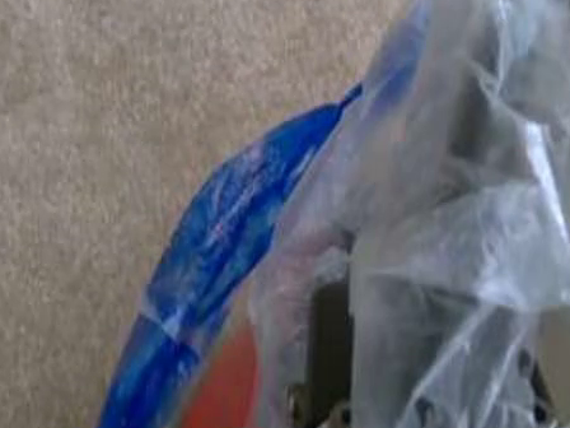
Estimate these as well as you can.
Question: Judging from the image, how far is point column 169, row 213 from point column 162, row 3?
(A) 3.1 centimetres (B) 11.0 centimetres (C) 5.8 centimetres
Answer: B

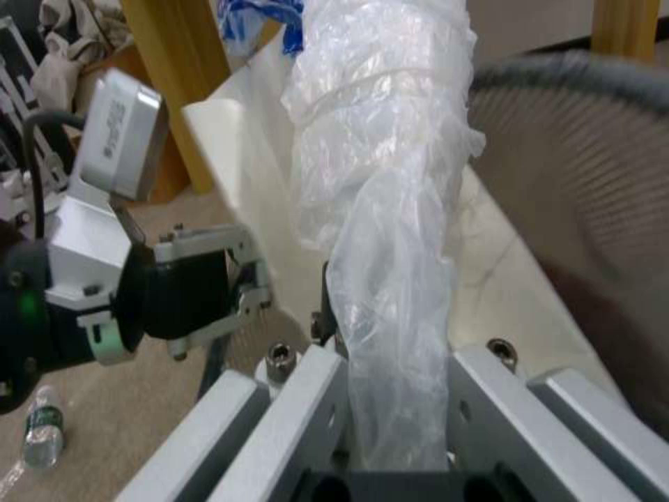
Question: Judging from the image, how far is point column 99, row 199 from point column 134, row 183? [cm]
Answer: 1.6 centimetres

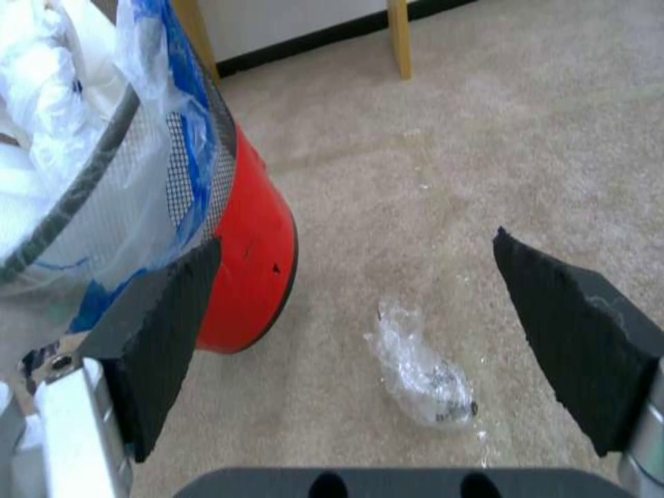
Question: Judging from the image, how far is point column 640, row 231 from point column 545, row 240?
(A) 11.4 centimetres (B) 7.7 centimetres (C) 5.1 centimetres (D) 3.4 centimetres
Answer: A

